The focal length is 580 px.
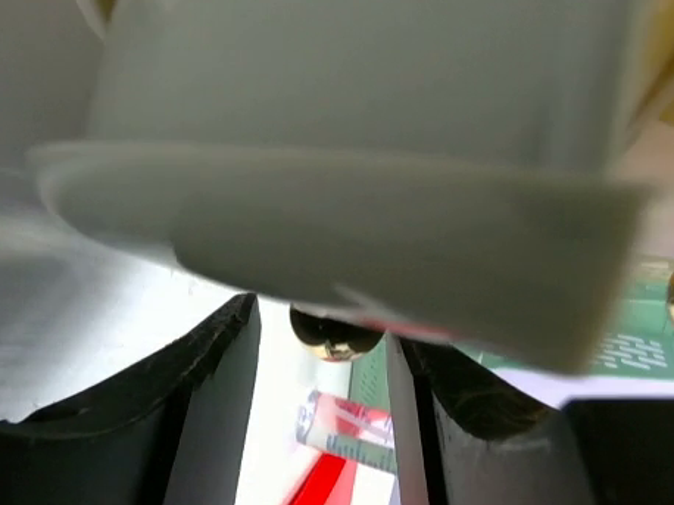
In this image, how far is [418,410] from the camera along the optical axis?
8.2 centimetres

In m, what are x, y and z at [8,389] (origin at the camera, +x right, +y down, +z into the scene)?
(-0.069, 0.029, 0.122)

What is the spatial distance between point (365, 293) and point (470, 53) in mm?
29

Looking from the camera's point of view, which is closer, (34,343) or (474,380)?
(474,380)

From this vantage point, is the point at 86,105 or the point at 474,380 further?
the point at 86,105

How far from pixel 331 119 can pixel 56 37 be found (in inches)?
3.04

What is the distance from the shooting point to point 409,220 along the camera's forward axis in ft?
0.20

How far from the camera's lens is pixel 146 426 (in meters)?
0.07

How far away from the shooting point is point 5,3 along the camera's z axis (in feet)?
0.33

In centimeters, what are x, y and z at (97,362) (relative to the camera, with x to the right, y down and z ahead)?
(-6.1, 2.8, 14.8)

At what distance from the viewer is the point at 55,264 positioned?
12.7cm

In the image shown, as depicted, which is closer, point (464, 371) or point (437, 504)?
point (437, 504)

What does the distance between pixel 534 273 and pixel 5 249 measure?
10.2 cm

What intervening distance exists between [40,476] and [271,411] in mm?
242

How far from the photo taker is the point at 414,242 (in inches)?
2.38

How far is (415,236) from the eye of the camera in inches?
2.37

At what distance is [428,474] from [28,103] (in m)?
0.10

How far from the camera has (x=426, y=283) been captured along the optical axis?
62 mm

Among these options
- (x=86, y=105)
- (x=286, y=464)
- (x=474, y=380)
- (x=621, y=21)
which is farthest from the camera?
(x=286, y=464)

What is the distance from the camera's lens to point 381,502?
757 millimetres

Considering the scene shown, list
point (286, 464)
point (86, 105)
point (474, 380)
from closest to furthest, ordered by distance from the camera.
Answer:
point (474, 380)
point (86, 105)
point (286, 464)

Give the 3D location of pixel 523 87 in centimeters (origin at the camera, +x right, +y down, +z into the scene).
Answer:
(2.0, -1.7, 6.0)
